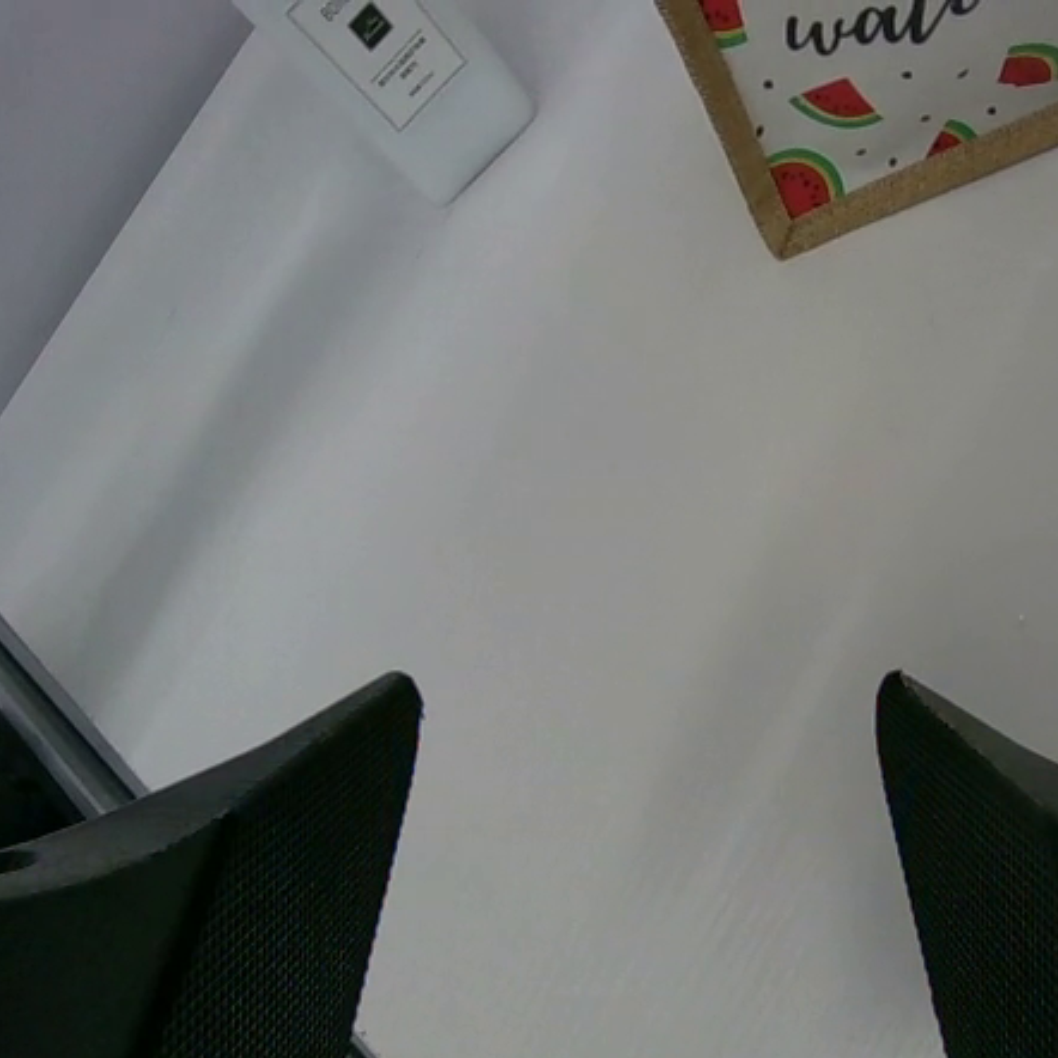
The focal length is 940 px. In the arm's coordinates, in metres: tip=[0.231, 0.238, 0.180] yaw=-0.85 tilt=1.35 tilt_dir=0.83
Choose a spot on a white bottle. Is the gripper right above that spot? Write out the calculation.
White bottle: at (403, 65)
Where the gripper would land: (914, 845)
Error right in the image ≈ -0.168 m
Error up in the image ≈ 0.346 m
Image right, in the arm's axes = (cos(yaw), sin(yaw)) = (cos(-0.85), sin(-0.85)) = (0.660, -0.751)
Image up, in the arm's axes = (-sin(yaw), cos(yaw)) = (0.751, 0.660)
Move = error right · image right + error up · image up = -0.168 · (0.660, -0.751) + 0.346 · (0.751, 0.660) = (0.149, 0.355) m
Target = tip + move = (0.231, 0.238) + (0.149, 0.355) = (0.380, 0.593) m
Distance to move = √(0.149² + 0.355²) = 0.385 m
Lined up (within 0.02 m)? 0.385 ≥ 0.02, so no
